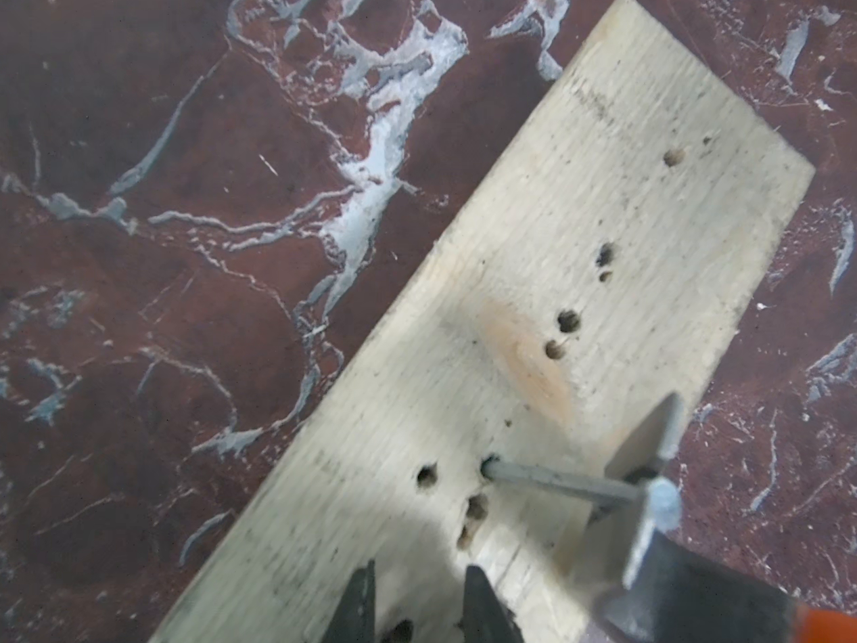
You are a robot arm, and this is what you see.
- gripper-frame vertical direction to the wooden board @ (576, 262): Up
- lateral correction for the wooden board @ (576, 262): Right
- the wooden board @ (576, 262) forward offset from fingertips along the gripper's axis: 5 centimetres
